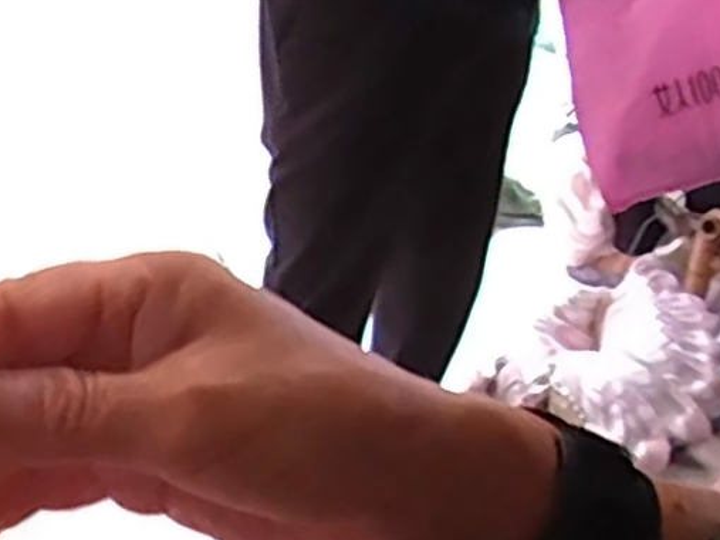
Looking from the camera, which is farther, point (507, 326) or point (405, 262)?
point (507, 326)

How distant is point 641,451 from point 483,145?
2.045 ft

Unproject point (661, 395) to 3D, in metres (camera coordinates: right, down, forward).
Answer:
(0.527, 0.221, 1.653)

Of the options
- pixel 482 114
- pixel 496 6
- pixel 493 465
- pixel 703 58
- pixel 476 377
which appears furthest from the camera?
pixel 476 377

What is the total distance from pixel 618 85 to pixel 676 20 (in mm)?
93

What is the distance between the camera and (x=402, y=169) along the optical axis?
4.374ft

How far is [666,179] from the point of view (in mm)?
1065

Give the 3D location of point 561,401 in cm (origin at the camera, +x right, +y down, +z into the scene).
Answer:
(34.8, 22.7, 164.3)

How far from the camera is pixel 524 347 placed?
172.5cm

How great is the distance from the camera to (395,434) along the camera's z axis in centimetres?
22.6

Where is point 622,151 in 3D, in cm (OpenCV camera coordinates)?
(30.1, -13.6, 108.3)

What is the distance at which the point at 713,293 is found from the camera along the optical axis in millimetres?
2231

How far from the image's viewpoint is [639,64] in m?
1.039

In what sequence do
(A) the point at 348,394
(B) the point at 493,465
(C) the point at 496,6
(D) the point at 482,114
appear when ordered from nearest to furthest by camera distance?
(A) the point at 348,394
(B) the point at 493,465
(C) the point at 496,6
(D) the point at 482,114

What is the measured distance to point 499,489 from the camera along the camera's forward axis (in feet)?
0.815

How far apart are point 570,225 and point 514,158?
13.66 inches

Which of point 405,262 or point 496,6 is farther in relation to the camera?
point 405,262

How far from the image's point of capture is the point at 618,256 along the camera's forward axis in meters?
2.229

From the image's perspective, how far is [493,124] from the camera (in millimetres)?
1299

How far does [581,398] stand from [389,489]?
4.867 ft

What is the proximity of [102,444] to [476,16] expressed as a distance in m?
1.006

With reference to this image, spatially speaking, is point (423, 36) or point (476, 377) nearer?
point (423, 36)

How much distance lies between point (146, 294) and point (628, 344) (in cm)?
162.9
